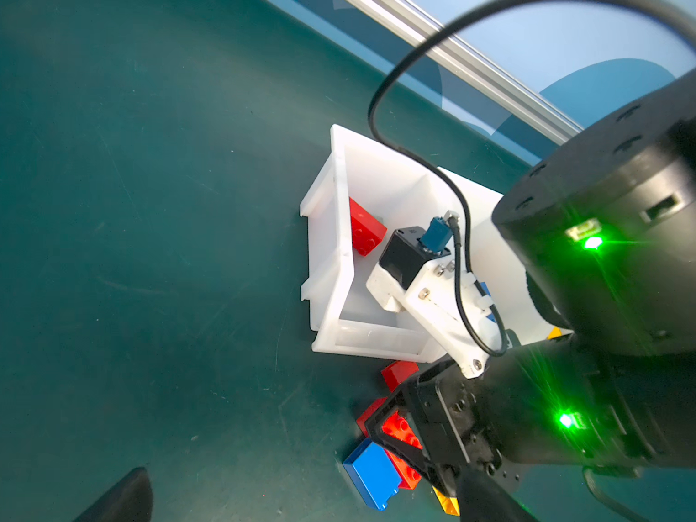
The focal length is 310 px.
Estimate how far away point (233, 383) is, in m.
0.23
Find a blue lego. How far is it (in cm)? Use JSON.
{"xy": [368, 465], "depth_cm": 24.1}
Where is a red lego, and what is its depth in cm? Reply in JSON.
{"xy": [368, 231], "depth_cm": 31.2}
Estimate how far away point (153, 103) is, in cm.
28.9
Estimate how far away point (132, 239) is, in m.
0.24
